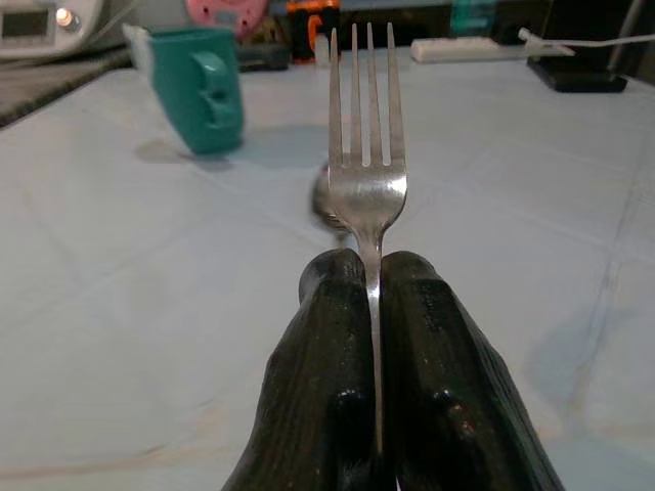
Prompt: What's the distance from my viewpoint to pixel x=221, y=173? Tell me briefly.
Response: Maybe 0.334 m.

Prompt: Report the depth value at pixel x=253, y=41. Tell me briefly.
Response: Its depth is about 0.675 m.

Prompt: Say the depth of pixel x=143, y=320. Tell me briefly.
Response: Roughly 0.199 m from the viewpoint.

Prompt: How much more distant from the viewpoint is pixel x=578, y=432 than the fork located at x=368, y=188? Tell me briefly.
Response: Pixel x=578, y=432 is 0.023 m farther back.

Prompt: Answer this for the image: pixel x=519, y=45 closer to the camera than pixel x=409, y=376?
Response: No

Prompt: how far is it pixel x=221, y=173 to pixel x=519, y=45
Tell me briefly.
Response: My estimate is 0.510 m.

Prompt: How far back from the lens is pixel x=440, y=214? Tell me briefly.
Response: Depth: 0.266 m.

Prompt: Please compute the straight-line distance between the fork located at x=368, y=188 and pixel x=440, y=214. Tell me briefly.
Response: Around 0.157 m, point to point.

